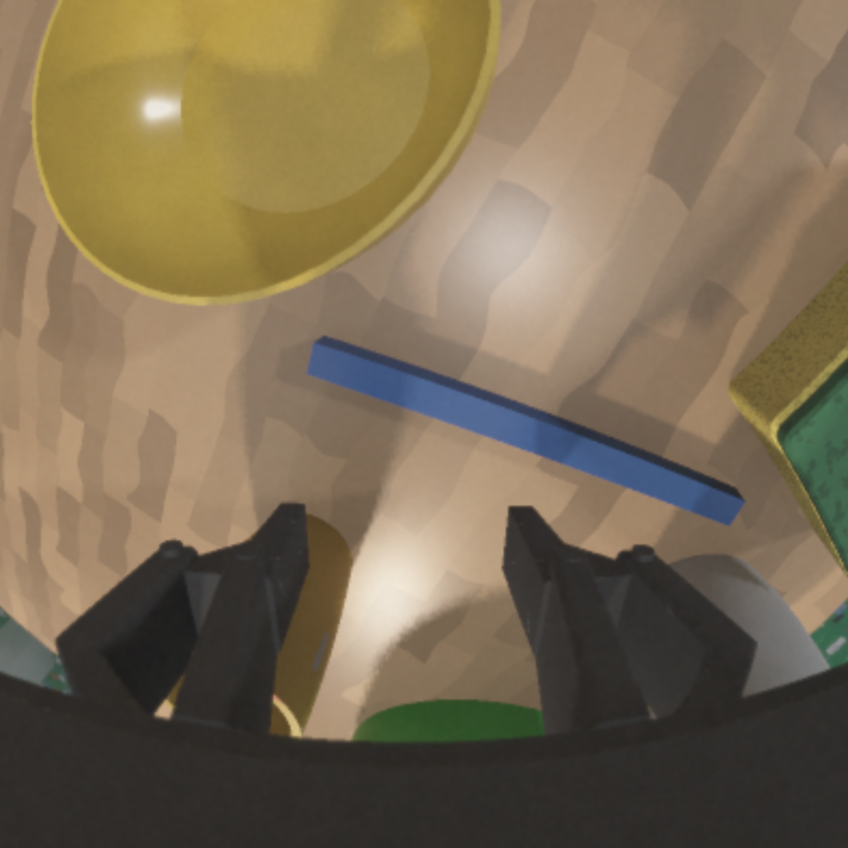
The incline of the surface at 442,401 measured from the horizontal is 1 degree.
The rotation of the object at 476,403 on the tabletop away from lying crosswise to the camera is 17 degrees.
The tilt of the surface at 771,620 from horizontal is 84 degrees.
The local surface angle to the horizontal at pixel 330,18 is 0 degrees.
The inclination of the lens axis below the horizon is 65 degrees.
